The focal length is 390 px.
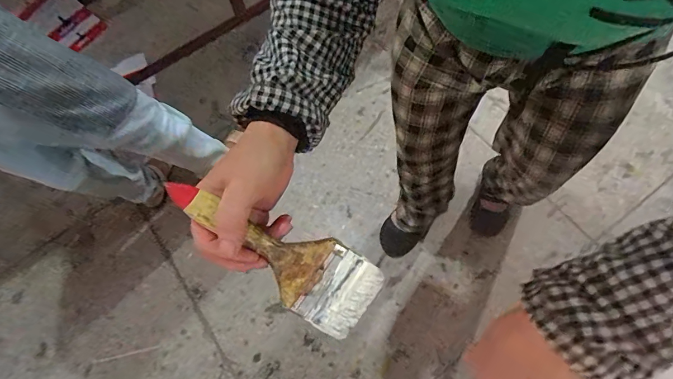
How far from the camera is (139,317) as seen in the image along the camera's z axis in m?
1.074

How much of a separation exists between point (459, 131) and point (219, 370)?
84.8 cm

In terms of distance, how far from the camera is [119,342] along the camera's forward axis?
1050mm

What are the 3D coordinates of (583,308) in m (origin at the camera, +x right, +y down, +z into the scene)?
(0.164, 0.079, 0.256)

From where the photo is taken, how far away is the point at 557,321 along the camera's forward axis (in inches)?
10.24

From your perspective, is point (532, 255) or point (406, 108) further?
point (532, 255)

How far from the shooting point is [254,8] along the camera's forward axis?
1.170 metres

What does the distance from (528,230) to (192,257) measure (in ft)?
3.219

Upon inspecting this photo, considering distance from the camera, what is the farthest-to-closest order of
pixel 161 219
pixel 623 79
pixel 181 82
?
pixel 181 82
pixel 161 219
pixel 623 79

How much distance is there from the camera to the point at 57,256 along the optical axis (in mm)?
1150

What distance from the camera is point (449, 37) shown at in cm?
54.4

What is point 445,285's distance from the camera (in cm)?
106.2

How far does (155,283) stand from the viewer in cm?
111.3

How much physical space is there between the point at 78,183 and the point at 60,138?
0.549ft

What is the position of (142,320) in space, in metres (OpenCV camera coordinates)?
(-0.537, 0.364, 1.072)

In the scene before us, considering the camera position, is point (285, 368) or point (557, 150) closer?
point (557, 150)

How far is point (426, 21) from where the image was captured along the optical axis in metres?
0.538

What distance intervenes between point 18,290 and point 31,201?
259mm

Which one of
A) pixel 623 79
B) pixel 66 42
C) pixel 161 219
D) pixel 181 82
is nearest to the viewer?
pixel 623 79

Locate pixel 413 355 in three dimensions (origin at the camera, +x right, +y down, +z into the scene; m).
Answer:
(0.200, 0.429, 1.000)

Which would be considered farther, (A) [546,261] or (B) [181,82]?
(B) [181,82]

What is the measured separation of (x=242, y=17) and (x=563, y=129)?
0.932m

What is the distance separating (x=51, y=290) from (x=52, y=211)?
0.263 metres
